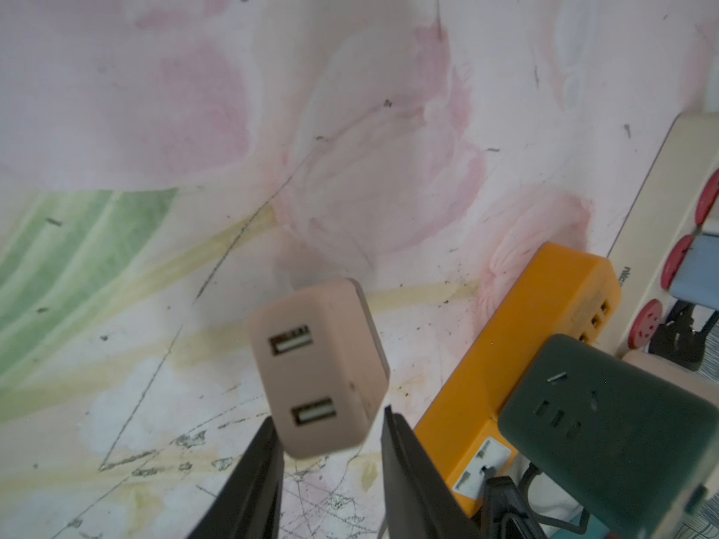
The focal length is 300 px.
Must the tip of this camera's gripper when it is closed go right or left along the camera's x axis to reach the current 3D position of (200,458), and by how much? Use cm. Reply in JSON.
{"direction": "left", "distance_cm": 5.8}

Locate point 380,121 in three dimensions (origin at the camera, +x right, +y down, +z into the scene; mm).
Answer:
(8, -54, 119)

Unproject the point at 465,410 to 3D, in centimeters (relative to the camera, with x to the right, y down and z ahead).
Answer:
(5.9, 7.4, 17.7)

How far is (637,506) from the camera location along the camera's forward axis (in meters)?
0.117

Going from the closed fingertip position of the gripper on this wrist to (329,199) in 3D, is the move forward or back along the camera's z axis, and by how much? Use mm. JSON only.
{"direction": "forward", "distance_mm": 22}

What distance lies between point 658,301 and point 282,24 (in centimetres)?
29.1

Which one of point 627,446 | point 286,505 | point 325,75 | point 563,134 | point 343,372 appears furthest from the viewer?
point 563,134

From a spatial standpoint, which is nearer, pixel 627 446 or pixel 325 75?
pixel 325 75

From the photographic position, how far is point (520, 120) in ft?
0.512

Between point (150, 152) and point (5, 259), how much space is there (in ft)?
0.154

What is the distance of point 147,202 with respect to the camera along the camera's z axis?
0.287 ft

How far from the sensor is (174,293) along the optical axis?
9.9 centimetres

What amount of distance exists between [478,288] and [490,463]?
0.093 meters

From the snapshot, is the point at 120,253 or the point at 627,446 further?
the point at 627,446

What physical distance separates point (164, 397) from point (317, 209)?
8.7cm

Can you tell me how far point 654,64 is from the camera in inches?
7.79

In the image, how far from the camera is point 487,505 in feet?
0.580

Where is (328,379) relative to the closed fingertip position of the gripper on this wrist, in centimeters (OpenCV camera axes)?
(0.0, -2.3, -2.2)

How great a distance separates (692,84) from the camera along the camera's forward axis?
0.228 metres

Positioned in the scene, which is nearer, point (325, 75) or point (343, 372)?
point (343, 372)

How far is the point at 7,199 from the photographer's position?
2.82 inches

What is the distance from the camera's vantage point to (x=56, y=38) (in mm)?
68

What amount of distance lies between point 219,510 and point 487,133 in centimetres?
16.4

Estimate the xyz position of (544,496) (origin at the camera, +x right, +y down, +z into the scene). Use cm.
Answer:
(18.9, 21.9, 33.5)

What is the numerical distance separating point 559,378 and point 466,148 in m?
0.110

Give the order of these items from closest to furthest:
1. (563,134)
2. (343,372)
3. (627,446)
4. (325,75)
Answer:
(343,372) < (325,75) < (627,446) < (563,134)

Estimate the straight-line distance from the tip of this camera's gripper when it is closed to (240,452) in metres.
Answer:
0.063
